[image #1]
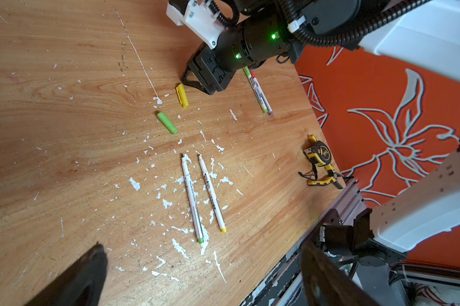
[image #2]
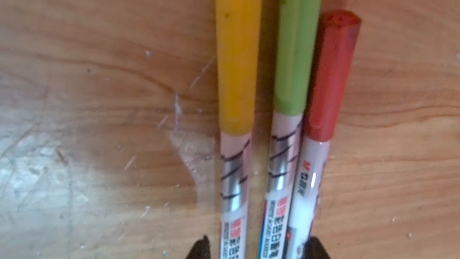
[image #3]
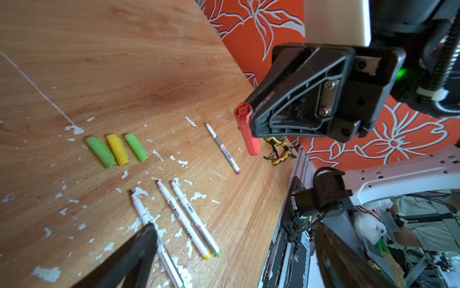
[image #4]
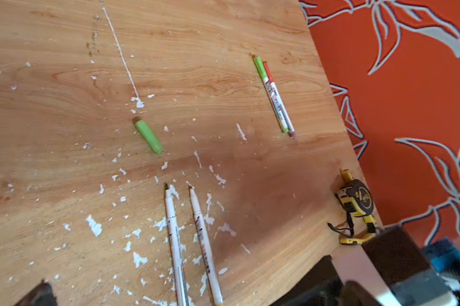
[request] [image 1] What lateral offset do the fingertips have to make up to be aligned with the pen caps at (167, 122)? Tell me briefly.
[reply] 5.4 cm to the left, approximately.
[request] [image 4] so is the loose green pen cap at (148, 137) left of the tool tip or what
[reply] yes
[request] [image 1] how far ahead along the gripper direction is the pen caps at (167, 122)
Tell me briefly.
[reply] 25.2 cm from the fingertips.
